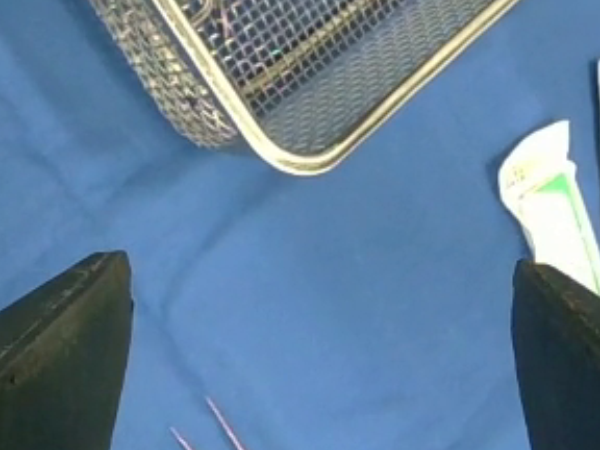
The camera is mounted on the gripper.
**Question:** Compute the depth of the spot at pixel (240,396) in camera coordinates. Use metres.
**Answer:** Approximately 0.366 metres

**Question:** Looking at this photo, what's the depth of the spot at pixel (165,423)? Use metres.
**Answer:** Approximately 0.348 metres

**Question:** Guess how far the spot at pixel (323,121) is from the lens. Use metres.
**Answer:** Approximately 0.325 metres

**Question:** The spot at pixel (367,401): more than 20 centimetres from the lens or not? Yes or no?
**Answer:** Yes

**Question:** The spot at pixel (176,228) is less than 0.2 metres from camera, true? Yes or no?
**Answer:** No

